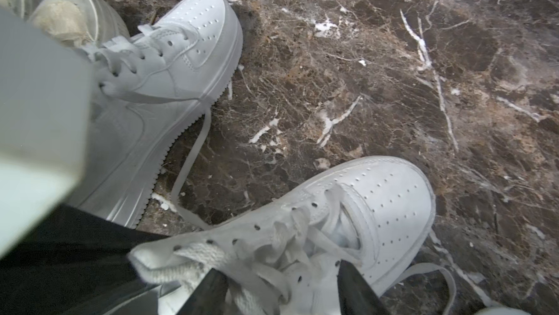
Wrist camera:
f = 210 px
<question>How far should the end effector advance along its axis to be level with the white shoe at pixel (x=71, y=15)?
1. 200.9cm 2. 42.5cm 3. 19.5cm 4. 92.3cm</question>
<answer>3.</answer>
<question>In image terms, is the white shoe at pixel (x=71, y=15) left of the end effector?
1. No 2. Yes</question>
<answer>2.</answer>
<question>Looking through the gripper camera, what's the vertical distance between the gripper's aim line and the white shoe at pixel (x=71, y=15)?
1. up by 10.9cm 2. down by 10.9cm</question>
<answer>1.</answer>
